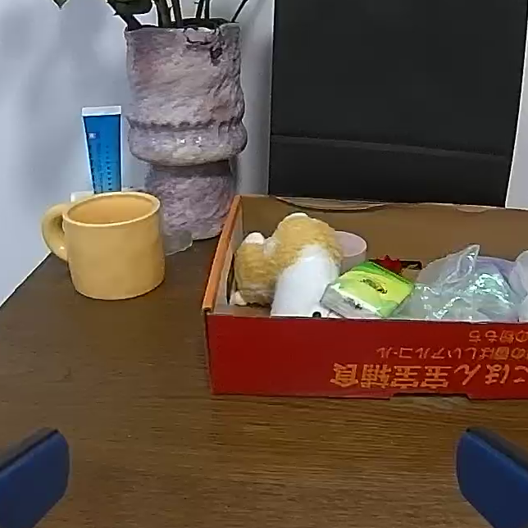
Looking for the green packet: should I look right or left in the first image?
right
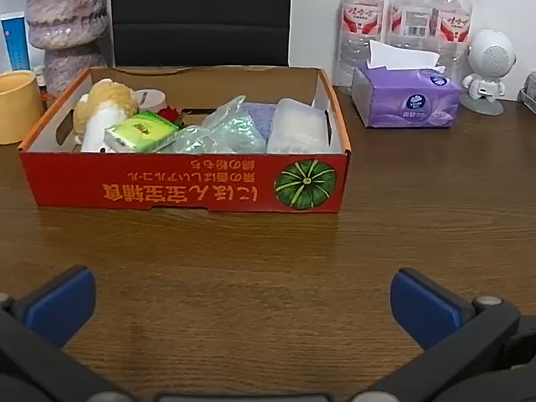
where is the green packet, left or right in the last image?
left
